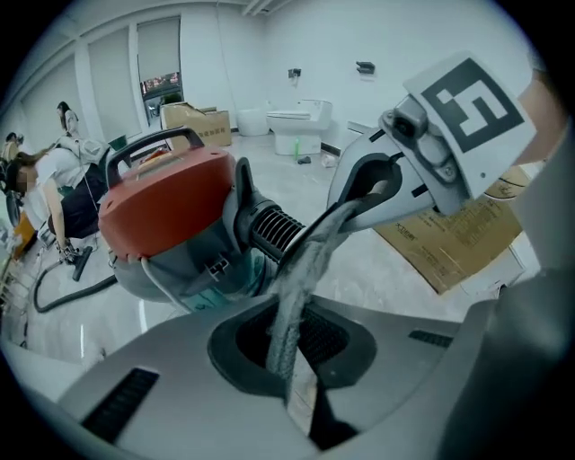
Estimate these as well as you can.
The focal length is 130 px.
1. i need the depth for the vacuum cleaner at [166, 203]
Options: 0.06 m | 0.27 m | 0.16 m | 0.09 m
0.09 m
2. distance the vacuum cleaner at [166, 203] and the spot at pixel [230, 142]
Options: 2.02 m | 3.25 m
2.02 m
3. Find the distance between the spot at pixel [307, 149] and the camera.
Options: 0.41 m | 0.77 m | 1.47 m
1.47 m
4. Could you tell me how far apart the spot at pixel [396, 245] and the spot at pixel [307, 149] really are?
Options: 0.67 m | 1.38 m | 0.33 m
1.38 m
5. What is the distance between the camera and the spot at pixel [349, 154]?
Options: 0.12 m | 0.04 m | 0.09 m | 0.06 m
0.12 m
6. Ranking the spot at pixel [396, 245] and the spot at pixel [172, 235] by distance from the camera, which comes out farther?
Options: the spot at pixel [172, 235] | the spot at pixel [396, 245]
the spot at pixel [396, 245]
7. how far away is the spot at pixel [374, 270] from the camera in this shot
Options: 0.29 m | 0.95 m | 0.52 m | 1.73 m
0.52 m
